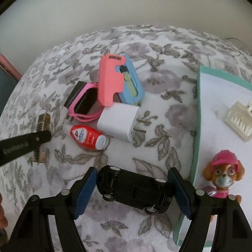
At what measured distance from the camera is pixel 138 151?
0.474ft

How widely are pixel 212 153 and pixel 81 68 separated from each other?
12.19 inches

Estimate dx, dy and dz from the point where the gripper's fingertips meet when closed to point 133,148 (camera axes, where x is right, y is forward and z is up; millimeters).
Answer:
(3, 22, 20)

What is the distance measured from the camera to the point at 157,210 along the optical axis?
80 millimetres

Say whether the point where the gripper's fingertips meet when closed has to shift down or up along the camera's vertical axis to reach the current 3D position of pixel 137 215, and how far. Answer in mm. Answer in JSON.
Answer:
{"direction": "down", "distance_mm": 58}

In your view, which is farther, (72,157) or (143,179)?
(72,157)

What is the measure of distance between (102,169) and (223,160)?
0.116m

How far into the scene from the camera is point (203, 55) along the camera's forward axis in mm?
185

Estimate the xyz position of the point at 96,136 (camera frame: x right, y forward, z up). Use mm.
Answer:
(-36, 144, -13)

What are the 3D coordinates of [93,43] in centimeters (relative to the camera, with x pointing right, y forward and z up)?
(-10.6, 31.0, 26.8)

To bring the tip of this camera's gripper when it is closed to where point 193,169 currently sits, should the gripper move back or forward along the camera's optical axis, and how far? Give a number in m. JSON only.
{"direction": "back", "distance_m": 0.024}

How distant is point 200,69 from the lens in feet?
0.458

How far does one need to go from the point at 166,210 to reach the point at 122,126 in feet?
0.321

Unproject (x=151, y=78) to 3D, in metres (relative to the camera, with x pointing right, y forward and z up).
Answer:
(0.041, 0.186, 0.080)

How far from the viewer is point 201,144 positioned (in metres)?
0.124

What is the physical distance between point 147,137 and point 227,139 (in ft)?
0.370

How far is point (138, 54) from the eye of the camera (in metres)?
0.223

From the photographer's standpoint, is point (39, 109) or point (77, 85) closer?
point (77, 85)

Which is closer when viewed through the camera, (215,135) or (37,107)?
(215,135)

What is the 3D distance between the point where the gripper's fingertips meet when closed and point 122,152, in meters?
0.030

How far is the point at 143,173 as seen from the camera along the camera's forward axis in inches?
5.20

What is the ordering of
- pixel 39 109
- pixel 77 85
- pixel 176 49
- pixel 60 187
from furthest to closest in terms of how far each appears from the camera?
pixel 39 109 → pixel 176 49 → pixel 77 85 → pixel 60 187

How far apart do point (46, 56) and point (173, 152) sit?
27.09 inches

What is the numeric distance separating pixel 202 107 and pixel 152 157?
0.102 meters

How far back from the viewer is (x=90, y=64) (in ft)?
0.820

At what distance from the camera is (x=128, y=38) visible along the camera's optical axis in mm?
271

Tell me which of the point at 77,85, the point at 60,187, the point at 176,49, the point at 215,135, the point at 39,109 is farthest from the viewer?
the point at 39,109
